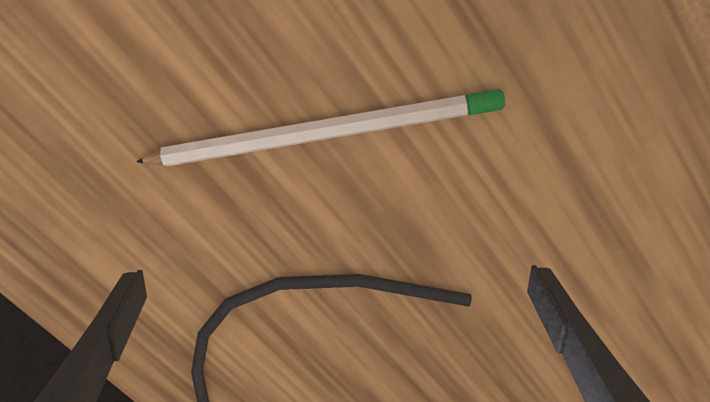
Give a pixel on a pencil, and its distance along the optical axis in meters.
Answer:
(328,128), 0.211 meters

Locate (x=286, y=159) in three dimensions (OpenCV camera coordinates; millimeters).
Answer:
(-25, -15, 224)

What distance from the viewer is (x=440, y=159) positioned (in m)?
0.225

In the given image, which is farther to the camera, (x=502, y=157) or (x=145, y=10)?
(x=502, y=157)

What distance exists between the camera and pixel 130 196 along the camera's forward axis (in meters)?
0.229

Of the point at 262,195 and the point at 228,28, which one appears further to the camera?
the point at 262,195

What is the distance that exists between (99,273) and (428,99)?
147 millimetres

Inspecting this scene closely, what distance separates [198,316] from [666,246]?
0.192 metres

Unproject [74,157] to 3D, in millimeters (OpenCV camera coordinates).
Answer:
(-102, -16, 222)

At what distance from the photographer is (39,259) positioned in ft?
0.790

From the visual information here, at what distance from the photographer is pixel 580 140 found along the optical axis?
22.2 centimetres

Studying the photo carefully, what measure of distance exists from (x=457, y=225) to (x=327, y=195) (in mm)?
52

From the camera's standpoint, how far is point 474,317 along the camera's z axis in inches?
10.14

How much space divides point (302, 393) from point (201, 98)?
0.461ft

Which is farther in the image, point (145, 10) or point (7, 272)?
point (7, 272)

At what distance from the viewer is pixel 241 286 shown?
0.815 ft

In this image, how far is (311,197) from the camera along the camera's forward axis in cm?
23.1

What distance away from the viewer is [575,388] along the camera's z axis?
0.277 m
